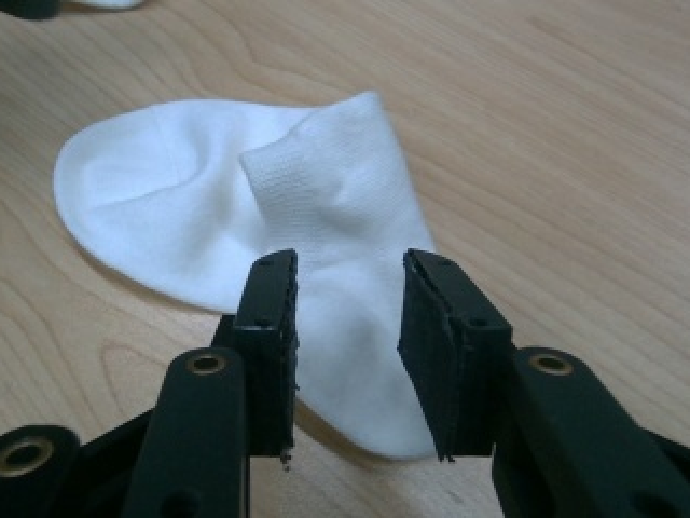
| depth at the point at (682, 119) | 19 cm |
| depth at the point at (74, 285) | 13 cm |
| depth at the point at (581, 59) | 20 cm |
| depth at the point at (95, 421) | 11 cm |
